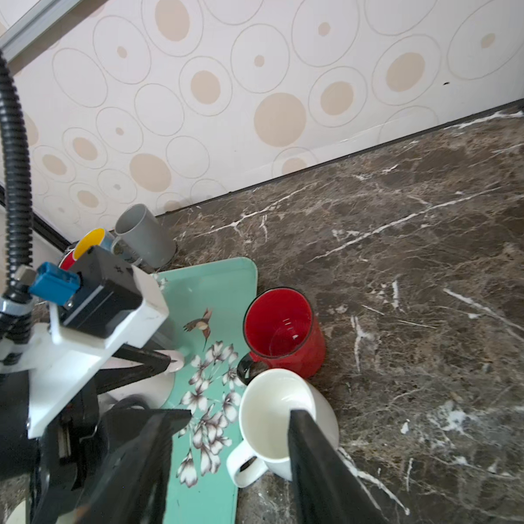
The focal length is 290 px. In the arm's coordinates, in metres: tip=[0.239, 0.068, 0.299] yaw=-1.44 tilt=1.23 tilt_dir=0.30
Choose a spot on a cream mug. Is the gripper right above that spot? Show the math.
Cream mug: at (278, 391)
Spot straight below the gripper: (359, 504)
Gap right in the picture ~ -0.047 m
Gap up in the picture ~ 0.085 m
Picture right, in the arm's axes = (cos(yaw), sin(yaw)) = (cos(-1.44), sin(-1.44)) = (0.130, -0.991)
Picture up, in the arm's axes = (-sin(yaw), cos(yaw)) = (0.991, 0.130)
Move = gap right * picture right + gap up * picture up = -0.047 * (0.130, -0.991) + 0.085 * (0.991, 0.130) = (0.078, 0.058) m
Target = tip + move = (0.239, 0.068) + (0.078, 0.058) = (0.317, 0.126) m
Length of the move = sqrt(0.078**2 + 0.058**2) = 0.097 m
Lined up (within 0.02 m)? 0.097 >= 0.02, so no
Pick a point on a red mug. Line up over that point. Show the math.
Red mug: at (284, 337)
Spot straight below the gripper: (359, 504)
Gap right in the picture ~ -0.052 m
Gap up in the picture ~ 0.179 m
Picture right, in the arm's axes = (cos(yaw), sin(yaw)) = (cos(-1.44), sin(-1.44)) = (0.130, -0.991)
Picture up, in the arm's axes = (-sin(yaw), cos(yaw)) = (0.991, 0.130)
Move = gap right * picture right + gap up * picture up = -0.052 * (0.130, -0.991) + 0.179 * (0.991, 0.130) = (0.171, 0.075) m
Target = tip + move = (0.239, 0.068) + (0.171, 0.075) = (0.410, 0.143) m
Length of the move = sqrt(0.171**2 + 0.075**2) = 0.187 m
Already lined up (within 0.02 m)? 0.187 >= 0.02, so no
